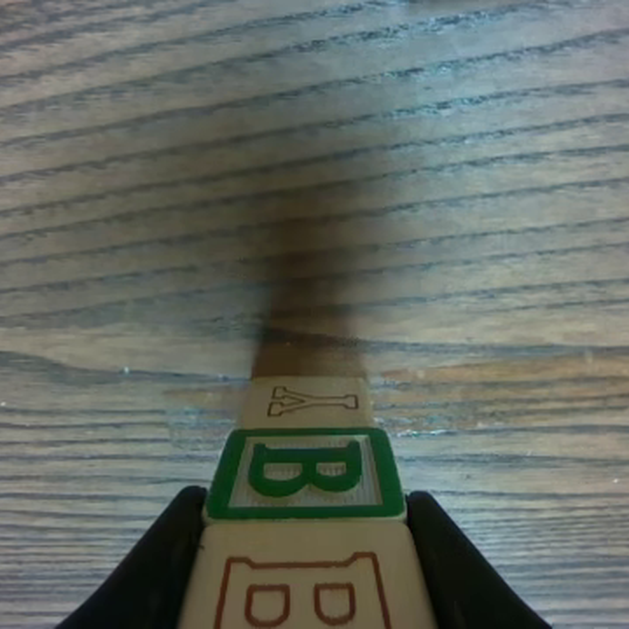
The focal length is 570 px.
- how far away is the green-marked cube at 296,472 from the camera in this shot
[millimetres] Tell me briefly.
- Looks like 91 mm.
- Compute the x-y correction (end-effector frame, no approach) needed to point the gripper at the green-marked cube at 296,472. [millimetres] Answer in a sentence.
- It needs 4 mm left and 10 mm up.
